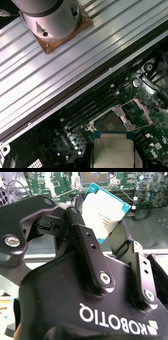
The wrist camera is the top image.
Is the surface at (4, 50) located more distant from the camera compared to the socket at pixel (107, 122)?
Yes
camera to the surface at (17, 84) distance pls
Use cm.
That's 39.8 cm.
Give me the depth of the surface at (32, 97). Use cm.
Roughly 38.6 cm.
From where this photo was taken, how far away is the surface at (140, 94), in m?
Around 0.323 m.
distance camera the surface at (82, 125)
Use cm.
Looks like 33.5 cm.
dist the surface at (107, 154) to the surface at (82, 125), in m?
I'd say 0.191 m.
